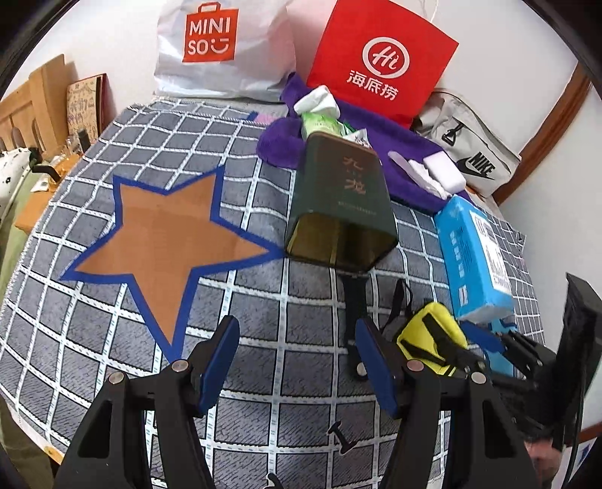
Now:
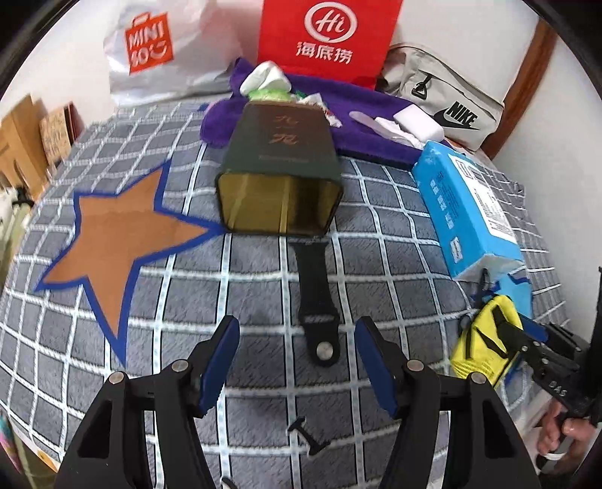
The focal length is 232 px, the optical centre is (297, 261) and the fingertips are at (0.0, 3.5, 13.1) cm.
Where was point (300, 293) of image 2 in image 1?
[345, 319]
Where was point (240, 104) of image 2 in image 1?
[296, 125]
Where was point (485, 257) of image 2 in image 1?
[486, 306]
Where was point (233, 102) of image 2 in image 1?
[290, 123]
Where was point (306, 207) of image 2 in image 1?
[353, 244]
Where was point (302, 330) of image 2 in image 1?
[346, 350]
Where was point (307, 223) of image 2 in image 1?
[352, 259]
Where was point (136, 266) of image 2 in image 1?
[194, 275]
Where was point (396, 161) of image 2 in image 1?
[423, 207]
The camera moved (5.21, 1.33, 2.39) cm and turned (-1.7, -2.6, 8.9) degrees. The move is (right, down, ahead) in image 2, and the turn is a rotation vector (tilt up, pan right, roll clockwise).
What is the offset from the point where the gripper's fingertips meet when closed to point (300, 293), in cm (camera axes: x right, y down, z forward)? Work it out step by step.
Same point in image 1: (345, 319)
Lens distortion: small
Without the rotation = (345, 319) rotated by (1.7, 2.6, -8.9) degrees = (364, 303)
Shift in x = 364 - 300 = 64 px
Pixels from centre = 364 - 297 = 67 px
Depth = (focal length * move right - pixels from centre * move ahead) / shift = (232 * 5.21 - 67 * 2.39) / 64 = (1208.72 - 160.13) / 64 = 1048.59 / 64 = 16.4 cm
Right of the camera = (x - centre x) * depth / focal length = (300 - 297) * 16.4 / 232 = 0.2 cm
Down from the camera = (y - centre y) * depth / focal length = (293 - 261) * 16.4 / 232 = 2.3 cm
Offset = (right, down, depth) - fingertips = (0.2, 2.3, 16.4) - (0.0, 3.5, 13.1) = (0.2, -1.2, 3.3) cm
Would the fingertips close on that exact spot? no
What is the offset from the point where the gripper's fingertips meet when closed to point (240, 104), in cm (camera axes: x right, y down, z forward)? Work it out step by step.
Same point in image 1: (296, 125)
Lens distortion: too large to triangulate
Depth ~ 22.7 cm
Right of the camera ~ -6.8 cm
Down from the camera ~ -19.1 cm
Offset = (right, down, depth) - fingertips = (-6.8, -19.1, 22.7) - (0.0, 3.5, 13.1) = (-6.8, -22.6, 9.6) cm
Would the fingertips close on that exact spot? no
